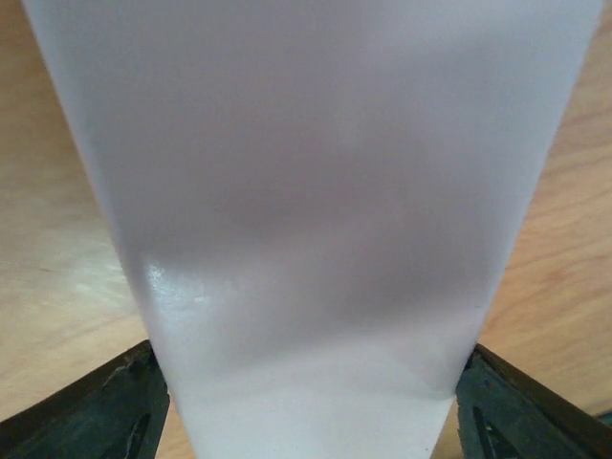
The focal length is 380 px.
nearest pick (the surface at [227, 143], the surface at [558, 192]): the surface at [227, 143]
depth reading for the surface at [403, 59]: 6.2 centimetres
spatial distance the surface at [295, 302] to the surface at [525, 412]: 4.7 centimetres
